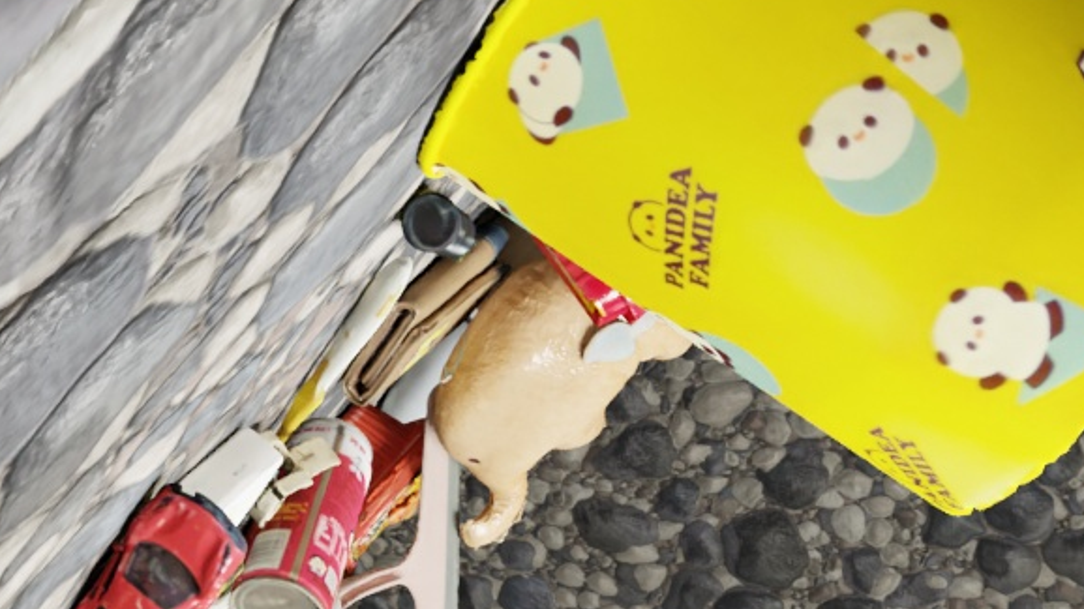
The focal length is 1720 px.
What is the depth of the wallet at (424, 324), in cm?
102.0
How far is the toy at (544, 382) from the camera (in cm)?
107.4
